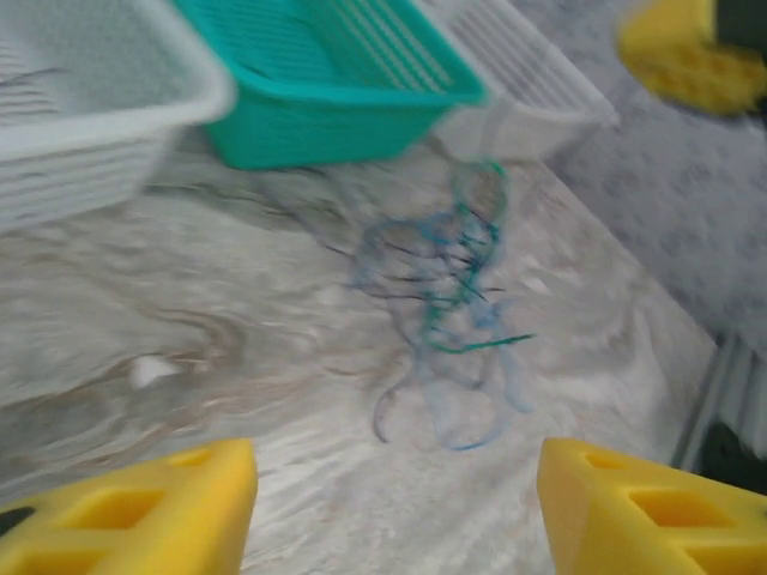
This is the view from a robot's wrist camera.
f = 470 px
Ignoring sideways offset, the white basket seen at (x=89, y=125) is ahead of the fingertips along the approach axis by 0.144 m.
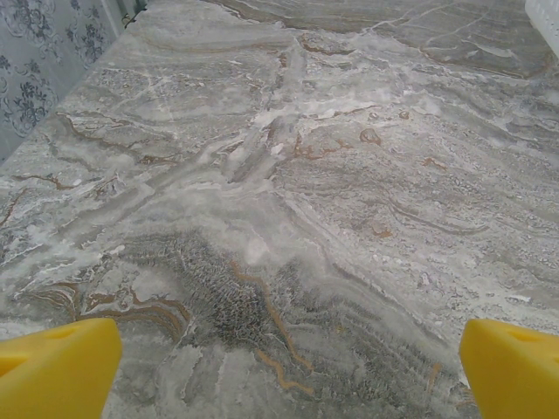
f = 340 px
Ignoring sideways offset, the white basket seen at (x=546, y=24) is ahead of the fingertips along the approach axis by 0.239 m.
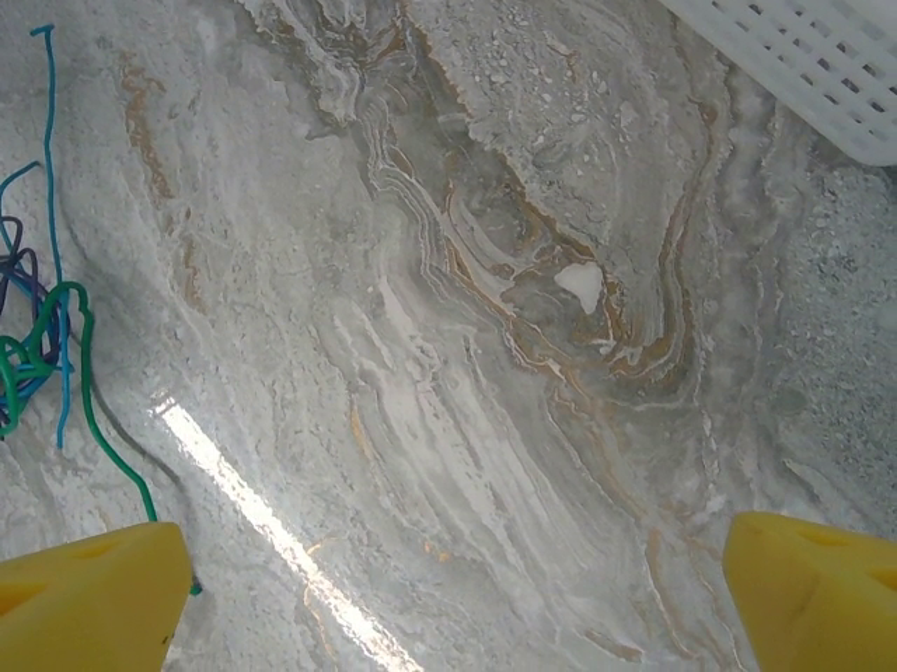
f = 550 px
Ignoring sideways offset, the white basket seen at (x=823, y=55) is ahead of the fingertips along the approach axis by 0.133 m.
